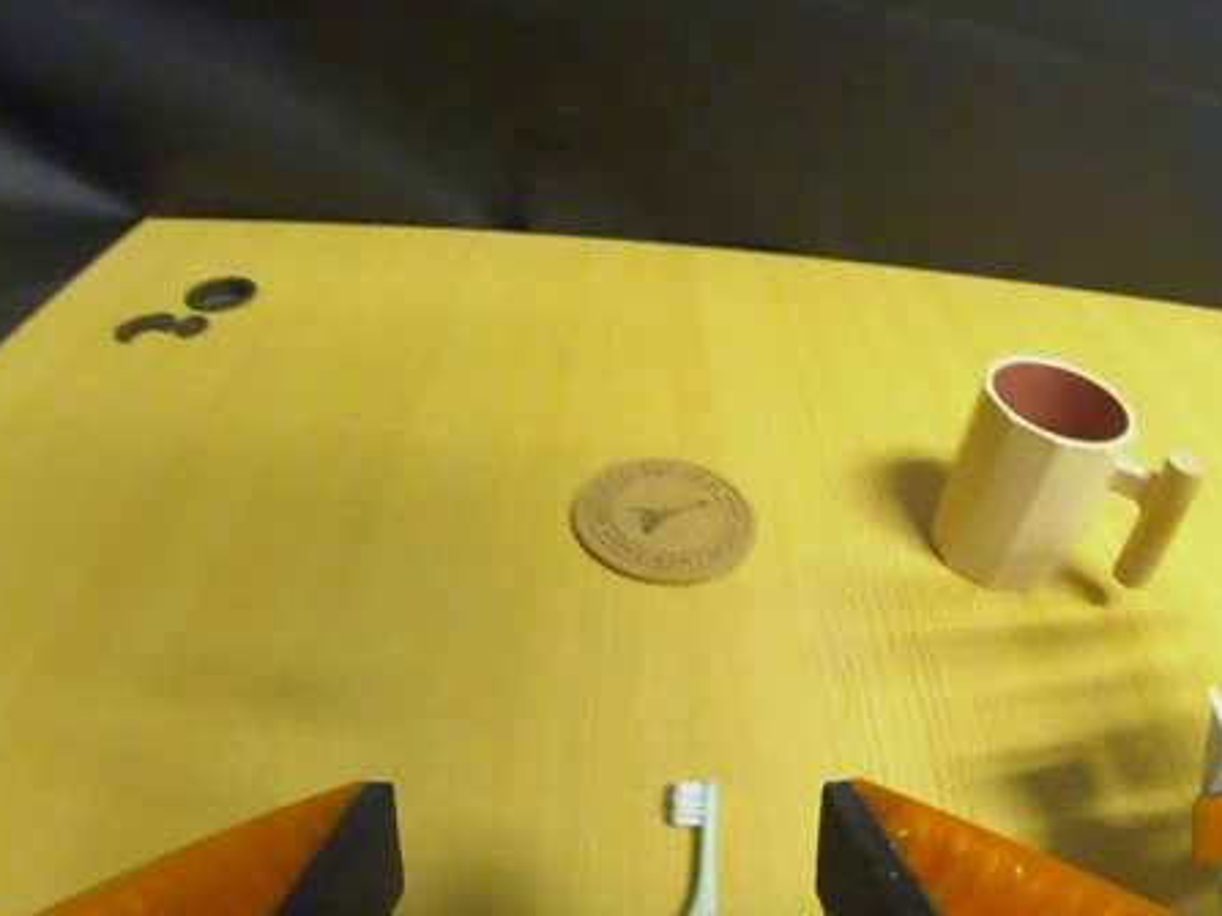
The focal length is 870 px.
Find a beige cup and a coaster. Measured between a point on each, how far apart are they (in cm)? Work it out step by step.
Beige cup: pixel (1042, 463), depth ≈ 35.5 cm
Coaster: pixel (665, 523), depth ≈ 42.6 cm
Gap across the image ≈ 16.8 cm
Depth gap = 42.6 − 35.5 = 7.1 cm
Total distance = √(gap across the image² + depth gap²) = √(16.8² + 7.1²) = 18.2 cm
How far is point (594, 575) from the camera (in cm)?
39.2
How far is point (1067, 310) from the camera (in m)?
0.67
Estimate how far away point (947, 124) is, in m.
0.59
